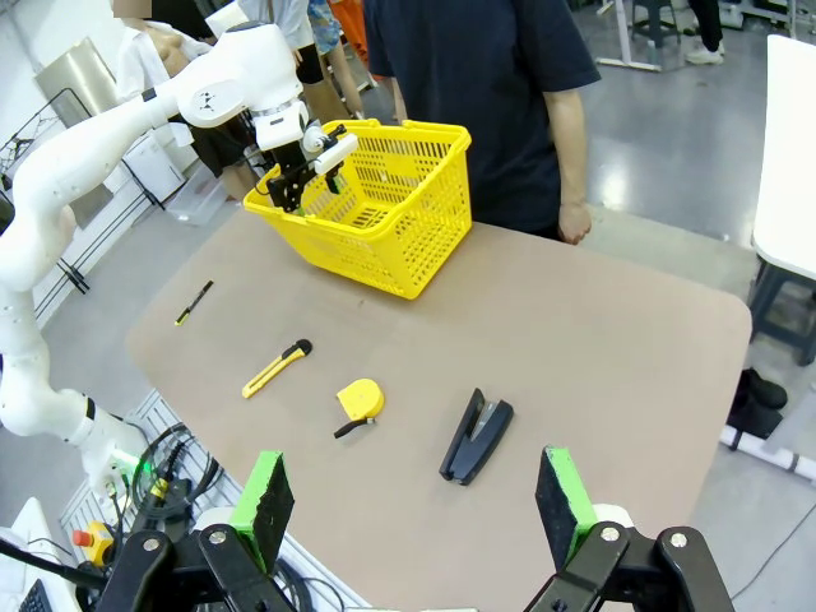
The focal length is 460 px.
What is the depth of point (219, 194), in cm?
319.6
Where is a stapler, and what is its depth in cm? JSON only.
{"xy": [486, 420], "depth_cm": 56.9}
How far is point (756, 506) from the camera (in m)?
1.053
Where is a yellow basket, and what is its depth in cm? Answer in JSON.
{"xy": [398, 219], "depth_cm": 59.5}
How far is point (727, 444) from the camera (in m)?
1.189
